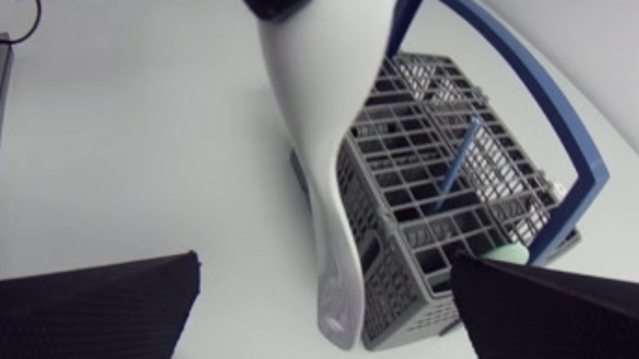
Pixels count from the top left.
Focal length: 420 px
Query: Give the depth of the blue utensil @ (452, 175) relative to the camera. Tell me briefly.
Result: From the lens, the blue utensil @ (452, 175) is about 26.5cm away.
Query: Distance from the blue utensil @ (452, 175) to the spot at (67, 237)? Use a full sentence.
Result: The segment joining the spot at (67, 237) and the blue utensil @ (452, 175) has a length of 31.3cm.
Query: Tell me the distance between the spot at (563, 263) and the spot at (264, 311). Use a full sentence.
Result: The distance of the spot at (563, 263) from the spot at (264, 311) is about 32.3cm.
Query: How far away from the viewer does the spot at (67, 237) sit? Tell me briefly.
Result: The spot at (67, 237) sits 31.8cm from the camera.
Query: What's nearer the camera in this picture, the spot at (617, 216) or the spot at (378, 242)? Use a full sentence.
Result: In the comparison between the spot at (617, 216) and the spot at (378, 242), the closer to the camera is the spot at (378, 242).
Query: Let me know the depth of the spot at (30, 259). Use a full sentence.
Result: From the viewpoint of this photo, the spot at (30, 259) is 29.5cm away.
Query: How far away from the viewer does the spot at (127, 324) sit? Use a full sentence.
Result: The estimated depth of the spot at (127, 324) from the camera is 7.0cm.
